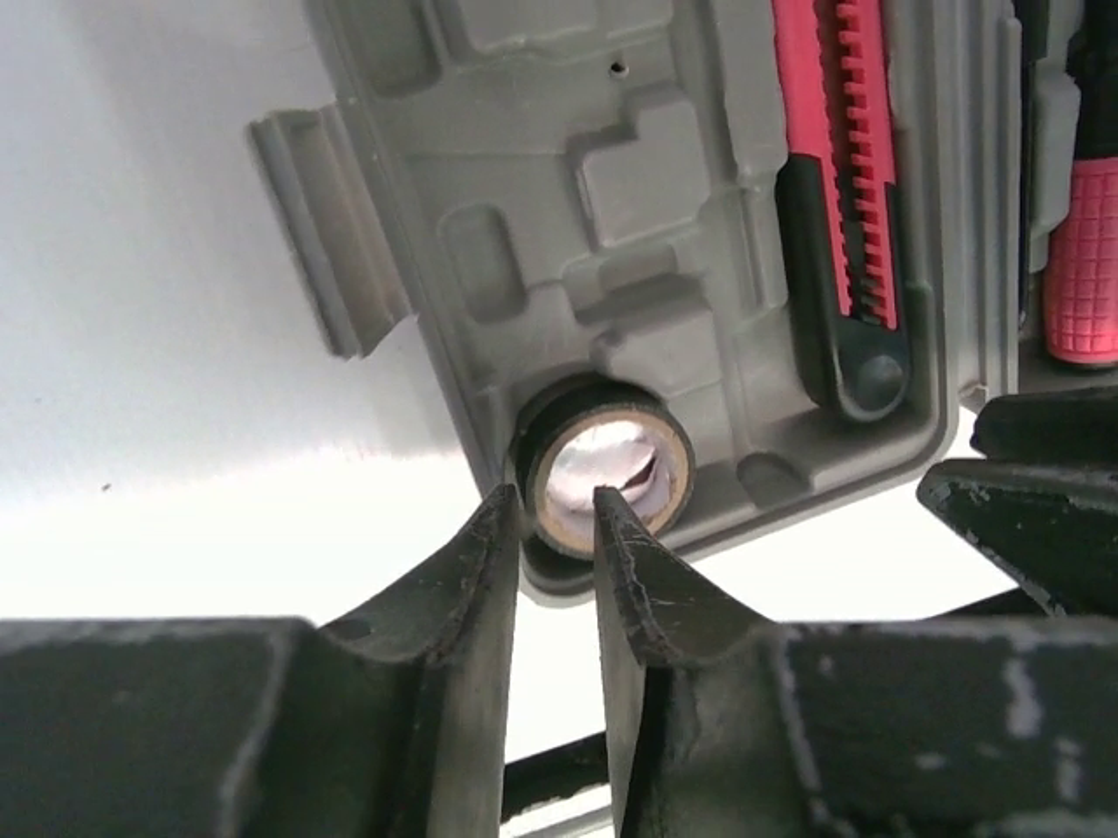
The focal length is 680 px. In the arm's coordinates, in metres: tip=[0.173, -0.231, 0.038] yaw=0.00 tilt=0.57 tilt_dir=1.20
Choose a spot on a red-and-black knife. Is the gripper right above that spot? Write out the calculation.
Red-and-black knife: pixel (839, 194)
Spot straight below the gripper: (543, 482)
Gap right in the picture ≈ 0.071 m
Gap up in the picture ≈ 0.064 m
Picture right, in the arm's axes = (cos(yaw), sin(yaw)) = (cos(0.00), sin(0.00)) = (1.000, 0.000)
Picture up, in the arm's axes = (-sin(yaw), cos(yaw)) = (0.000, 1.000)
Move = gap right × picture right + gap up × picture up = 0.071 × (1.000, 0.000) + 0.064 × (0.000, 1.000) = (0.071, 0.064) m
New position = tip + move = (0.173, -0.231) + (0.071, 0.064) = (0.244, -0.167) m
Distance to move = √(0.071² + 0.064²) = 0.096 m
Lined up (within 0.02 m)? 0.096 ≥ 0.02, so no
